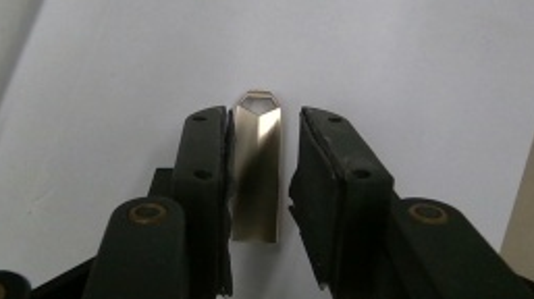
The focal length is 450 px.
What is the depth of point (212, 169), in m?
0.074
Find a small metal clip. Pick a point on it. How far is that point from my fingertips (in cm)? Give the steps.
Where the fingertips would meet: pixel (273, 177), depth ≈ 11.4 cm
Small metal clip: pixel (258, 111), depth ≈ 10.6 cm
Ahead = object depth - fingertip depth = 10.6 - 11.4 = -0.8 cm
Right of the fingertips ≈ -0.4 cm
Down from the fingertips ≈ -1.6 cm
Distance = √(ahead² + right² + down²) = √((-0.8)² + (-0.4)² + (-1.6)²) = 1.8 cm
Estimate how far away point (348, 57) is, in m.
0.123
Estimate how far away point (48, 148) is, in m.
0.118
